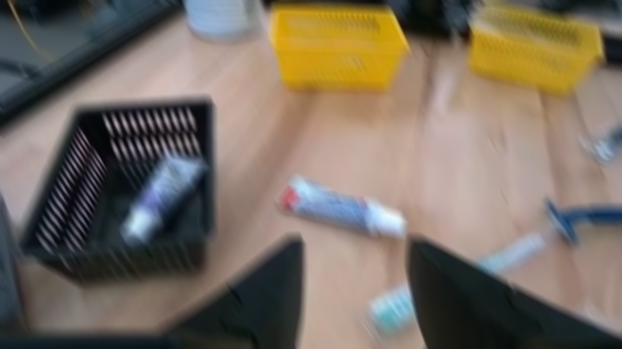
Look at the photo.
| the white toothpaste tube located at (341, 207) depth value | 310 millimeters. |
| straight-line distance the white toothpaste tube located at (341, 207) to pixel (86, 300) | 188 millimeters. |
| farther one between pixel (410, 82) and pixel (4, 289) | Pixel (410, 82). |
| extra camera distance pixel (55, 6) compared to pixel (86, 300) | 2585 millimeters. |
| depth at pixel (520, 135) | 423 millimeters. |
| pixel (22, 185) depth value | 340 millimeters. |
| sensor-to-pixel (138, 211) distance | 287 millimeters. |
